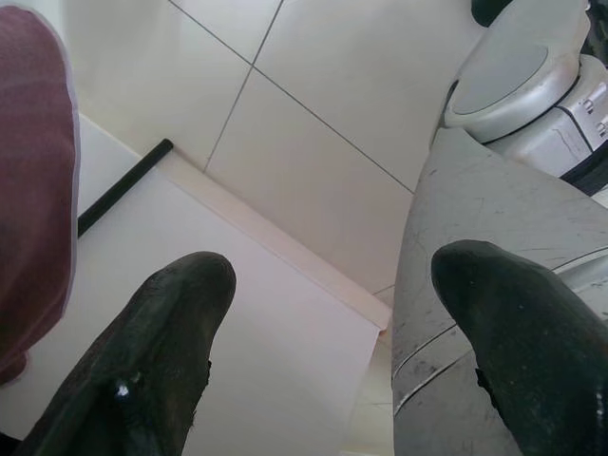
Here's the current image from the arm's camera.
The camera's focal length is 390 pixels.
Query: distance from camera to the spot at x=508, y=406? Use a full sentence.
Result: The distance between the lens and the spot at x=508, y=406 is 70 mm.
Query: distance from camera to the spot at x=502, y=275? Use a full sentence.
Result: The distance between the lens and the spot at x=502, y=275 is 78 mm.
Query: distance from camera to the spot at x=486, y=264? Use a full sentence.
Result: The distance between the lens and the spot at x=486, y=264 is 82 mm.
